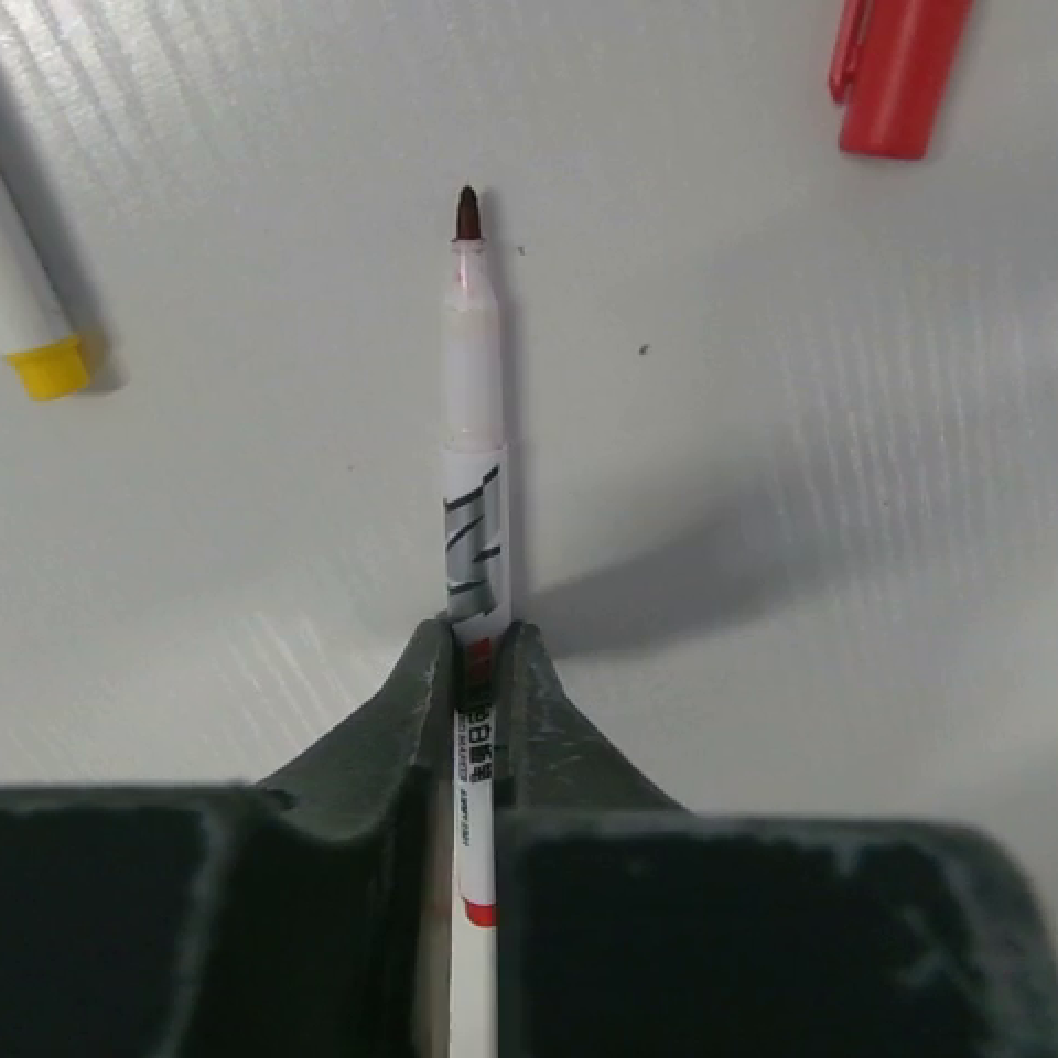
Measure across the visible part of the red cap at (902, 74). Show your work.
Physical size ≈ 1.3 cm
Edge pixels: (834, 58), (944, 84)
Size in pixels = √((944 - 834)² + (84 - 58)²) = 113 px
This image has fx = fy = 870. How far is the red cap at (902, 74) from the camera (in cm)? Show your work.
Depth = focal length · physical size / size in pixels = 870 · 1.3 / 113 = 10.0 cm
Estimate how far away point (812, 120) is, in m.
0.111
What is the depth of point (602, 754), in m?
0.087
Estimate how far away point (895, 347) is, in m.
0.124
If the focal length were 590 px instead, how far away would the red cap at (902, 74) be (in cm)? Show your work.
Depth = focal length · physical size / size in pixels = 590 · 1.3 / 113 = 6.8 cm
